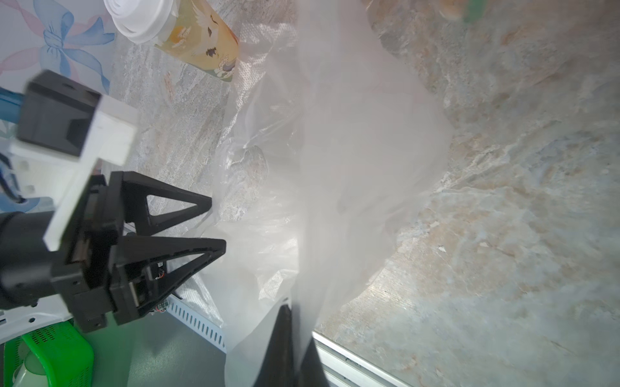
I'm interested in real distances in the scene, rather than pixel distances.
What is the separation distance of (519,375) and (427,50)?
0.38 meters

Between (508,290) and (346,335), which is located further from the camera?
(346,335)

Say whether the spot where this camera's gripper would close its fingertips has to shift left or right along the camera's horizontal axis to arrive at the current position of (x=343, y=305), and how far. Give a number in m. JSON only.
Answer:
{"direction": "right", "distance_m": 0.070}

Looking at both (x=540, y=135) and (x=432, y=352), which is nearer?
(x=540, y=135)

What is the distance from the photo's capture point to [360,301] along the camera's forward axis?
1.047 ft

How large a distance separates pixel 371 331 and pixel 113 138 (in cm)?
36.0

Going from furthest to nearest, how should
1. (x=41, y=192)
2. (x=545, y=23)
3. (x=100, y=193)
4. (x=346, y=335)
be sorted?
(x=346, y=335)
(x=545, y=23)
(x=100, y=193)
(x=41, y=192)

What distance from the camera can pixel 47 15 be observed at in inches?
17.74

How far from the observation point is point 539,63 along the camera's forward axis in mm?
236

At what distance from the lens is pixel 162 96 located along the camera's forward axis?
44.8 cm

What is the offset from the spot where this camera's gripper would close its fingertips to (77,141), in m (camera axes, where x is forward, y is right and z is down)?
(0.022, -0.119, -0.077)

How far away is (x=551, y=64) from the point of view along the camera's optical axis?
23.2 cm

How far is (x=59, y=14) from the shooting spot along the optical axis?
46.5 cm

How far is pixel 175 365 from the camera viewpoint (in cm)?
46.9

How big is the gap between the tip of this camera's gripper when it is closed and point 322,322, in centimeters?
28.7

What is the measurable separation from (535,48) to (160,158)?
596 mm

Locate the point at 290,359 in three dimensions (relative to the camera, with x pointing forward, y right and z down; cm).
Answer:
(6.7, -0.2, 4.8)

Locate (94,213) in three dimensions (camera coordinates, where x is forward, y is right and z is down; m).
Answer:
(0.153, -0.142, 0.013)

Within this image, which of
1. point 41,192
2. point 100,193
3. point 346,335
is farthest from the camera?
point 346,335

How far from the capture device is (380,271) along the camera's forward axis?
0.31 metres

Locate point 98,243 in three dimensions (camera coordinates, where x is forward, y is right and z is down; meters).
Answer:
(0.150, -0.137, 0.033)

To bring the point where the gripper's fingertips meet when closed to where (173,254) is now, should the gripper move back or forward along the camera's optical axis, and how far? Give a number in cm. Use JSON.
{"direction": "forward", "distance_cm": 6.9}

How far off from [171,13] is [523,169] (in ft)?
1.33

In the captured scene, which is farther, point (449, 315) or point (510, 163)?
point (449, 315)

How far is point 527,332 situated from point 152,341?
664mm

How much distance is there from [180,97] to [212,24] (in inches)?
8.07

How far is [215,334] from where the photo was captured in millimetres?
425
